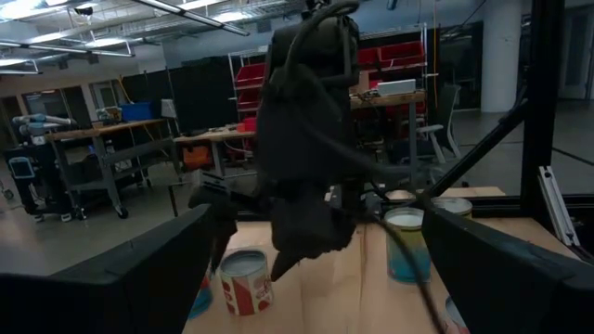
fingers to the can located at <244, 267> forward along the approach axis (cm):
21.9
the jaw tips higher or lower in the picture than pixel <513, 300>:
higher
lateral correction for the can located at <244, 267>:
left
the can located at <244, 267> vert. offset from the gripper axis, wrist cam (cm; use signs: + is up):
-19.2
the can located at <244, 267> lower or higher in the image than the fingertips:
lower
